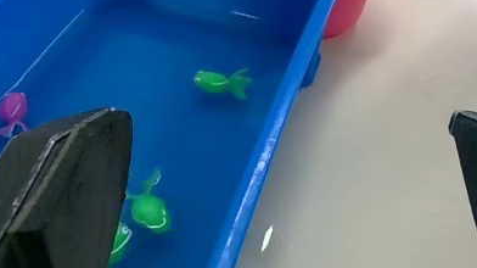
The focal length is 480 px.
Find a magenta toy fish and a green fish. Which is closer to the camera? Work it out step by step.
Magenta toy fish: at (13, 107), depth ≈ 29.1 cm
Green fish: at (213, 83), depth ≈ 33.4 cm
Comparison: 29.1 < 33.4
Closer to the camera: magenta toy fish
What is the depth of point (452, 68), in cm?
41.3
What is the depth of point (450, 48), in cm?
43.4
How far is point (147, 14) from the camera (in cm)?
39.1
